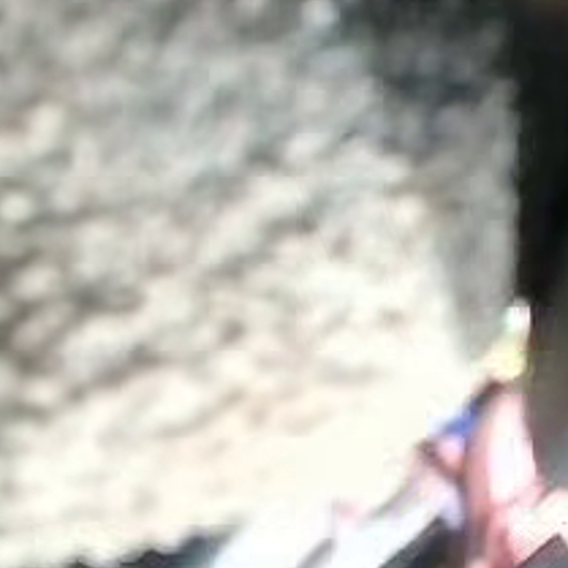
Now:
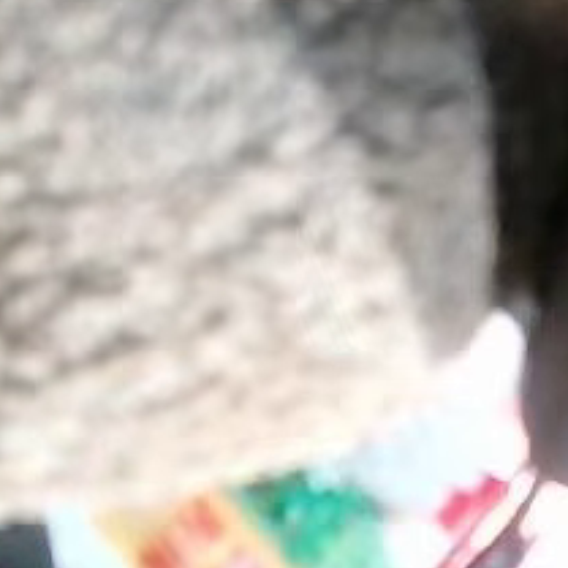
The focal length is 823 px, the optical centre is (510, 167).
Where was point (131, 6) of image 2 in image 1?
moved
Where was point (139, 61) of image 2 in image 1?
moved
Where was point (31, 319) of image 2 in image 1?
moved
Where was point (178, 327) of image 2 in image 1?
moved
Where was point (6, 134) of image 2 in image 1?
moved
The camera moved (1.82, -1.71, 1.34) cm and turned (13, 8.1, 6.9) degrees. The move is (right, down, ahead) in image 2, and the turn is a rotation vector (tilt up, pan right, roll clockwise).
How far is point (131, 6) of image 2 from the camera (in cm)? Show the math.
In image 1: it moved, so can't triangulate
Depth ≈ 7.4 cm
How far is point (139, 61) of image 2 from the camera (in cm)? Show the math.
In image 1: it moved, so can't triangulate
Depth ≈ 7.4 cm
